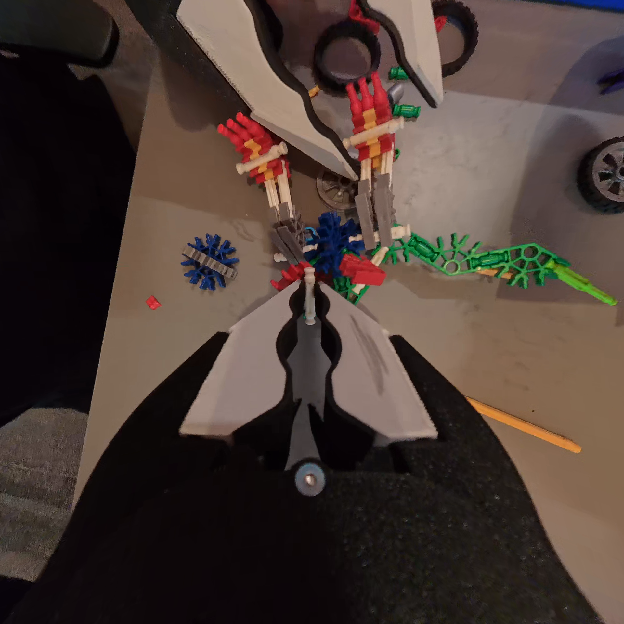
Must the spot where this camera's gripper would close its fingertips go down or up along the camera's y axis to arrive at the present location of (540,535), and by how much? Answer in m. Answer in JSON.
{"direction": "down", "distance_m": 0.056}

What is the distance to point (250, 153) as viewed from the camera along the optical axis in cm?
14.7

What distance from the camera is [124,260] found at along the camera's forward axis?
0.187 metres

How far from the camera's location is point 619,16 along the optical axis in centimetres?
17.1

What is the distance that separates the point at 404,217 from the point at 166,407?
6.78 inches

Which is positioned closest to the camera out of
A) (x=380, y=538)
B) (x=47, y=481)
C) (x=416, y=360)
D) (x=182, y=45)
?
(x=380, y=538)

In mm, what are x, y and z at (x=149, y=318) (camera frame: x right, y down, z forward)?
(-115, 4, 185)

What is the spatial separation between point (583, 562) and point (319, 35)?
379mm

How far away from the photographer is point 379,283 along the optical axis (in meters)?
0.142

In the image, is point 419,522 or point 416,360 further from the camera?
point 416,360

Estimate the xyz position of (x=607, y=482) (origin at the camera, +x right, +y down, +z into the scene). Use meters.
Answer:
(0.184, 0.106, 0.163)

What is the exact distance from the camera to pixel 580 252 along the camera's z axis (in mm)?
169

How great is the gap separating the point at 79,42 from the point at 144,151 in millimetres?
311

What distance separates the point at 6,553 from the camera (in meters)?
0.969

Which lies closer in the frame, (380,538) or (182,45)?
(380,538)

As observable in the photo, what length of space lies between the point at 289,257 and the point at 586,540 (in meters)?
0.254

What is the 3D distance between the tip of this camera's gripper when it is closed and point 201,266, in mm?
81

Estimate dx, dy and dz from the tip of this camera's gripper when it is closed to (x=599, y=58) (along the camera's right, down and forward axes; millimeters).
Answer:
(188, -152, 19)

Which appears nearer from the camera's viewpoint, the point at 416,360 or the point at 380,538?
the point at 380,538

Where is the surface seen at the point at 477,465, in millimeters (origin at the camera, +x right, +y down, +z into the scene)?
(36, 34, 58)

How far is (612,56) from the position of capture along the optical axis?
171 millimetres

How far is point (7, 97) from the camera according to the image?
18.5cm

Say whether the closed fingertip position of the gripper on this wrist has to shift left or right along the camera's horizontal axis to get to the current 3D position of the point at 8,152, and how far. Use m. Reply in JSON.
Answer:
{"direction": "left", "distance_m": 0.208}

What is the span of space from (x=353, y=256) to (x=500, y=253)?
0.323ft

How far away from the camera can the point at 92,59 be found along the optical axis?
1.082ft

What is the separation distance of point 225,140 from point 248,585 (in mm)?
225

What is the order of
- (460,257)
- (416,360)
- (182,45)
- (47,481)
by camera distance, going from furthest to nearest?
(47,481) → (460,257) → (182,45) → (416,360)
